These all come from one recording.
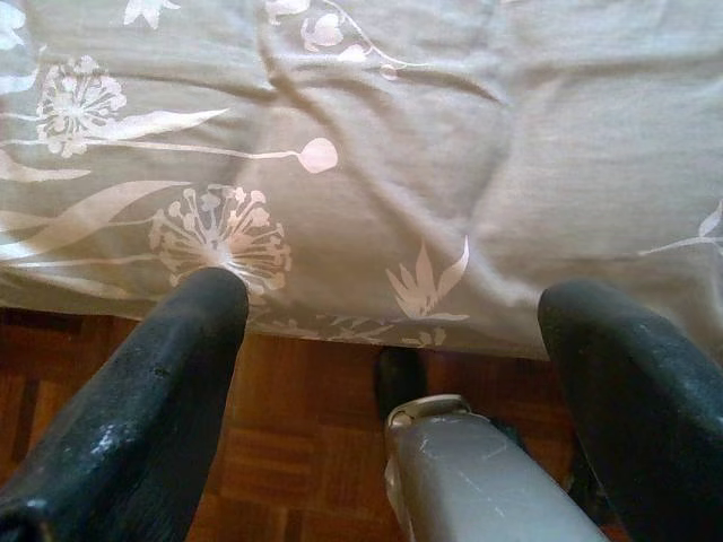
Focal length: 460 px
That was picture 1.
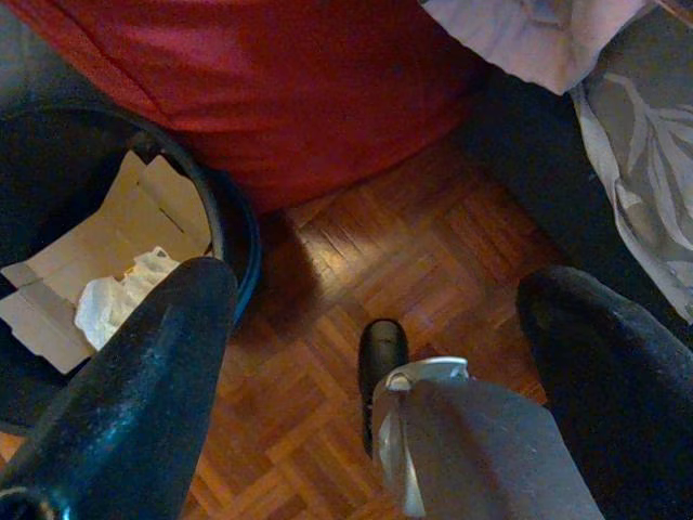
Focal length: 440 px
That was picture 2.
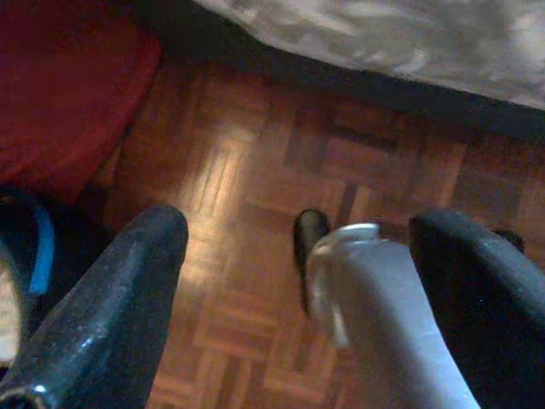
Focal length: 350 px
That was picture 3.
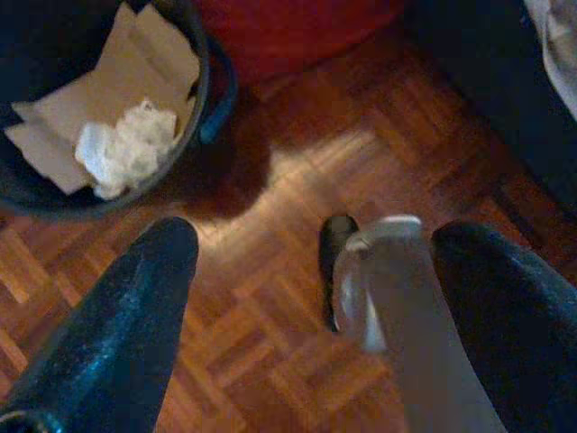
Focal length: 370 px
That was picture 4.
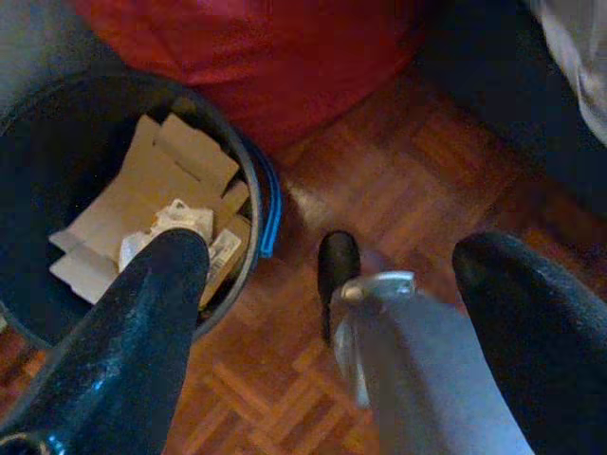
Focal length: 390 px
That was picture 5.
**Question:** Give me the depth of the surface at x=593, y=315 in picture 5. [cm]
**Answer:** 6.3

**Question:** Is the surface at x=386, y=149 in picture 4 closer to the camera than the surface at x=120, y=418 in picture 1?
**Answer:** No.

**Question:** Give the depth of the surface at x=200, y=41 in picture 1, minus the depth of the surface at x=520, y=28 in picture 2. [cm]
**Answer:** -5.3

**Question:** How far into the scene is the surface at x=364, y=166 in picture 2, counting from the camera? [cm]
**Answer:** 56.8

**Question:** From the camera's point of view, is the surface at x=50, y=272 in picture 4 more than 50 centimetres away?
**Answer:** Yes.

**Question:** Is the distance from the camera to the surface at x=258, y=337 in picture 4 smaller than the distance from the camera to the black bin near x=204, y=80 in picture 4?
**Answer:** No.

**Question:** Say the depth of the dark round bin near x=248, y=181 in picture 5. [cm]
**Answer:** 36.1

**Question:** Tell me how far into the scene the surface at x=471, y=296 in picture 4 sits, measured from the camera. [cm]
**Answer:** 8.3

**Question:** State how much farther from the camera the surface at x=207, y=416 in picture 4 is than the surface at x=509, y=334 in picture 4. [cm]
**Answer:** 55.1

